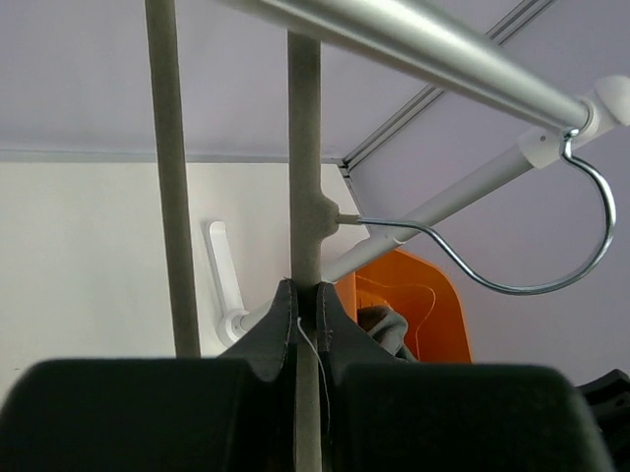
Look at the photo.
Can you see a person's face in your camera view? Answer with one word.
No
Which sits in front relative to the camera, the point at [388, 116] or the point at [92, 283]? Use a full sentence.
In the depth comparison of the point at [388, 116] and the point at [92, 283], the closer one is the point at [92, 283].
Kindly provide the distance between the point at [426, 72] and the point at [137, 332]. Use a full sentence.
The distance separating the point at [426, 72] and the point at [137, 332] is roughly 51.3 centimetres.
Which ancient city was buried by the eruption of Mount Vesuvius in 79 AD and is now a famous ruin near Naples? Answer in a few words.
Pompeii
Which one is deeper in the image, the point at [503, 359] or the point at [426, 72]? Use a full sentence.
Between the point at [426, 72] and the point at [503, 359], the object deeper in the scene is the point at [503, 359].
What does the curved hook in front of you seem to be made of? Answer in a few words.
Shiny metal wire
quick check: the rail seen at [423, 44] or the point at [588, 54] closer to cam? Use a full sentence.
Out of the rail seen at [423, 44] and the point at [588, 54], closest to the camera is the rail seen at [423, 44].
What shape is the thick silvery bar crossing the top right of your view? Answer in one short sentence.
It is a long, straight cylinder.
